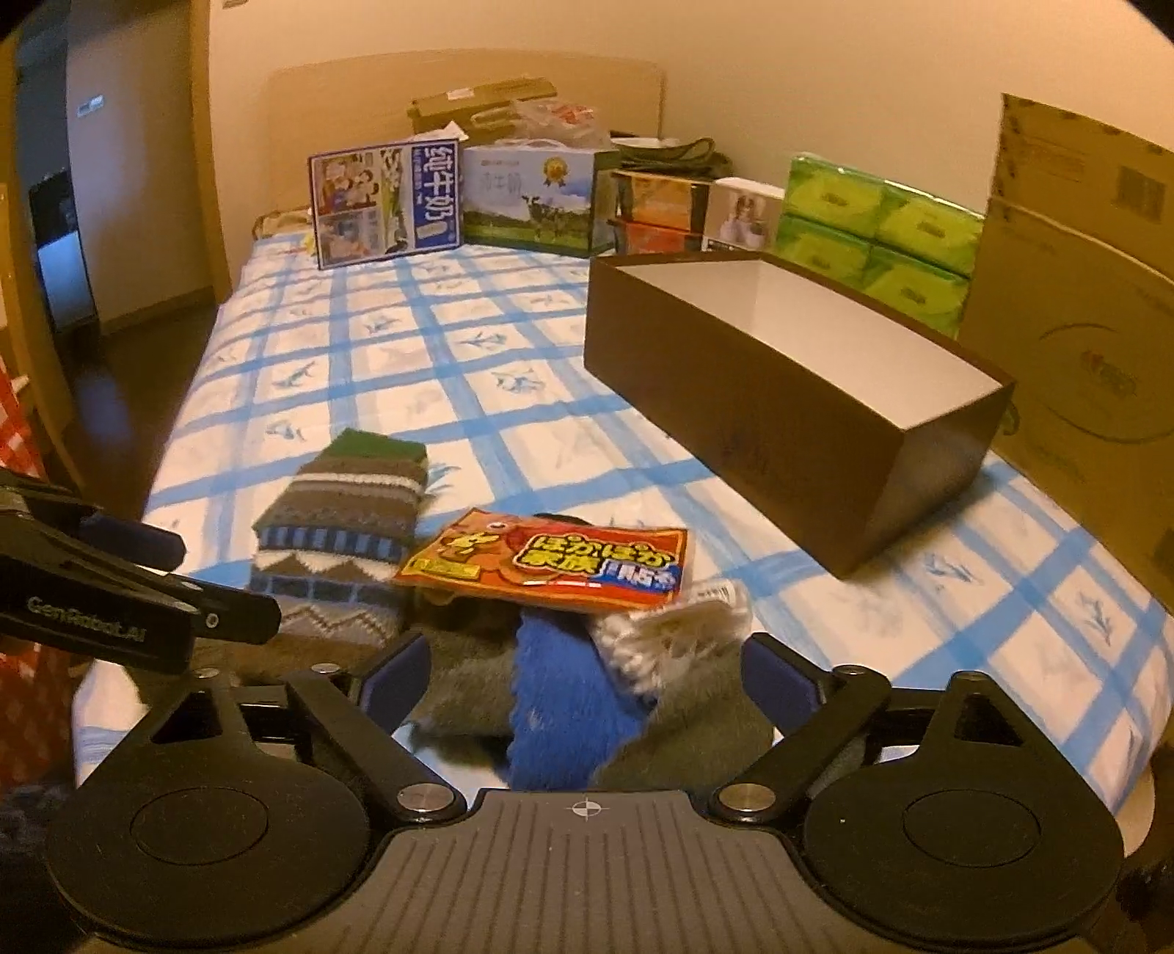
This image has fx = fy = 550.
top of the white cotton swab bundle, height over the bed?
69 millimeters
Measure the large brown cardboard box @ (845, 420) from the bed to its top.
116 millimeters
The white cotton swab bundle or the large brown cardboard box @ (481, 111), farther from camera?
The large brown cardboard box
